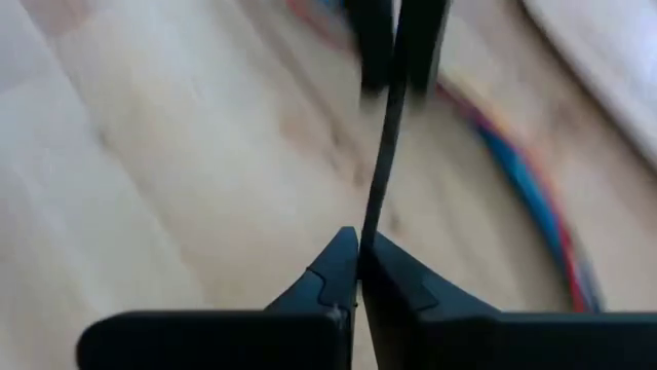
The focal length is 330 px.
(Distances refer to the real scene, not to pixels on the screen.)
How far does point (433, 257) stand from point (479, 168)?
0.153 ft

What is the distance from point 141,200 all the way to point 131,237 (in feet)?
0.055

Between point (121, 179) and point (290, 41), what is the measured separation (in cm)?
10.3

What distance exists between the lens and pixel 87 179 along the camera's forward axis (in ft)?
0.499

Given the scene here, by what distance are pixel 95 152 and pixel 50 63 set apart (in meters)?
0.053

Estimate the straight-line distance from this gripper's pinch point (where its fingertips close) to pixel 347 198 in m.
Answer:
0.044

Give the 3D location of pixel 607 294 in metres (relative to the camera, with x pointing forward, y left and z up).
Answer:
(0.144, -0.122, -0.047)

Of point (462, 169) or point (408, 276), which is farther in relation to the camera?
point (462, 169)

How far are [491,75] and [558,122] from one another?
0.127 ft

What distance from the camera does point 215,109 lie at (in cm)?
15.8

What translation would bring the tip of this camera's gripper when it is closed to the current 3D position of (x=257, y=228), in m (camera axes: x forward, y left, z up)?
(0.039, 0.042, -0.001)

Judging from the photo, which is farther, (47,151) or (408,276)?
(47,151)

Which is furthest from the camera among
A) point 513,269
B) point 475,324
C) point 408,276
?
point 513,269

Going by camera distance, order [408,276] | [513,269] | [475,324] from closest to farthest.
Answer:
[475,324] < [408,276] < [513,269]

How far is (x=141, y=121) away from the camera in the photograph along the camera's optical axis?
0.157m

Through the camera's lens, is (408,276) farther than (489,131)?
No

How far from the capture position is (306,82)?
0.160 meters

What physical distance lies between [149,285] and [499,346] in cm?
14.8

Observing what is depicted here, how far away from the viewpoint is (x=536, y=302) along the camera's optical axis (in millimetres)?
143

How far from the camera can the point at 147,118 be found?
15.7 centimetres

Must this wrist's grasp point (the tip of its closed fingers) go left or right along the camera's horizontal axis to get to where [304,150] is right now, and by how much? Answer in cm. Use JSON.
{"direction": "left", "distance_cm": 2.2}

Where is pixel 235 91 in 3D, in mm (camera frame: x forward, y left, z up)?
(159, 44, 45)

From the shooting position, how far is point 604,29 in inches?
6.45

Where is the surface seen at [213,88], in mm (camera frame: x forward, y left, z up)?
(159, 55, 46)

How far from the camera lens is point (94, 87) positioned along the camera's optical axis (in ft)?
0.524

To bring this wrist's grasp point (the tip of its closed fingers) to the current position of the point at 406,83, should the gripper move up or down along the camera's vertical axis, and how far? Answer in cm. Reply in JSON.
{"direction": "up", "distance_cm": 4.5}

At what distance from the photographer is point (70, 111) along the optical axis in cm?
15.8
